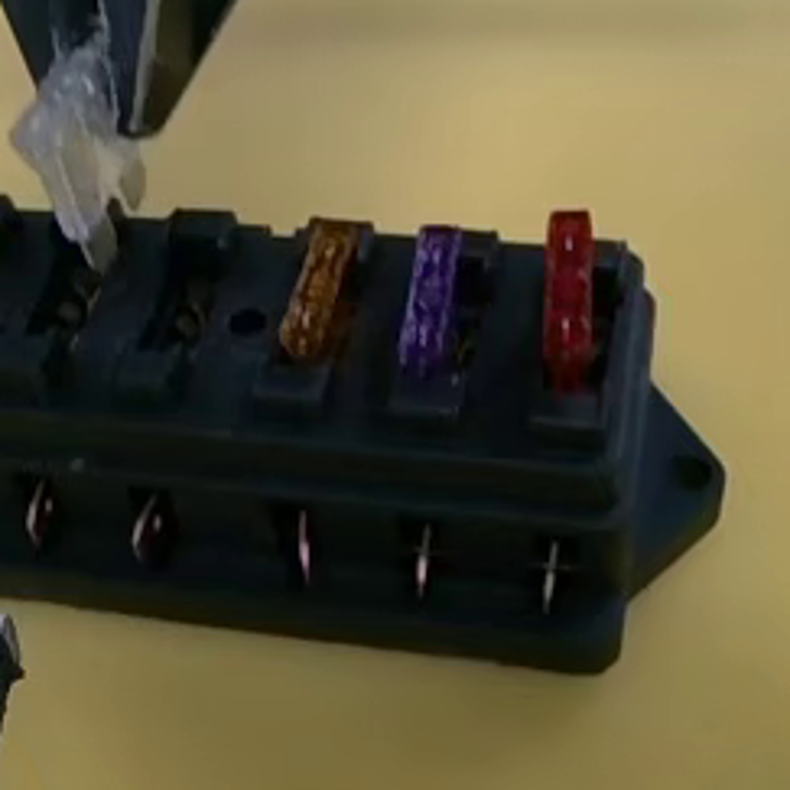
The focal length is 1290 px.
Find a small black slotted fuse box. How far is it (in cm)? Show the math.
Pixel: (339, 430)
Opposite edges: (266, 628), (319, 222)
Span in pixels = √((319 - 266)² + (628 - 222)²) = 409 px
True span ≈ 4.8 cm
Depth = focal length · true span / span in pixels = 1290 · 4.8 / 409 = 15.1 cm
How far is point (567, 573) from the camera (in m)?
0.142
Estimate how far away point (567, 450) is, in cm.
13.4
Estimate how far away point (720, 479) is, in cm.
15.4
